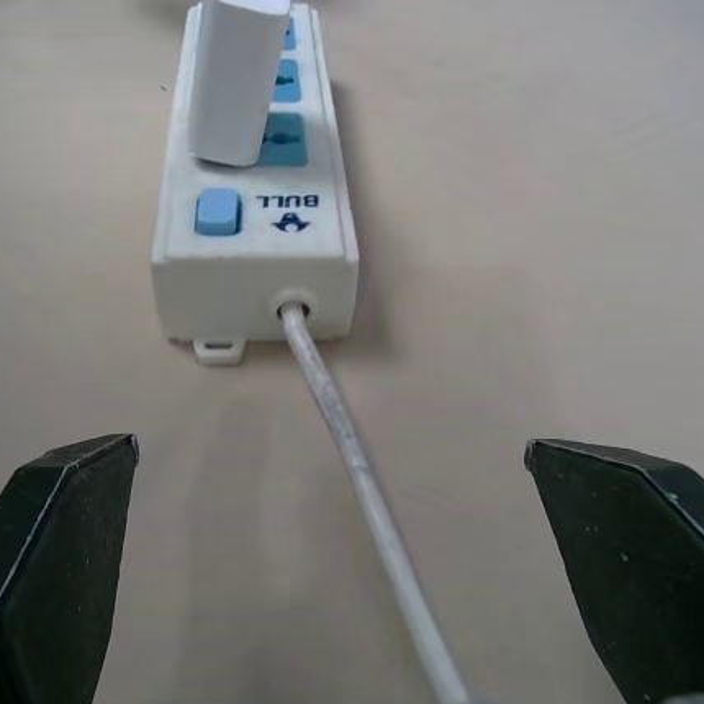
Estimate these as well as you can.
Operator: Suppose two grippers wait at opposite side edges of the image. Which one, left or right, has the longer reach to the blue switch?
Robot: right
Operator: Suppose a half-photo thumbnail must include the blue switch. Which half, right or left, should it show?
Robot: left
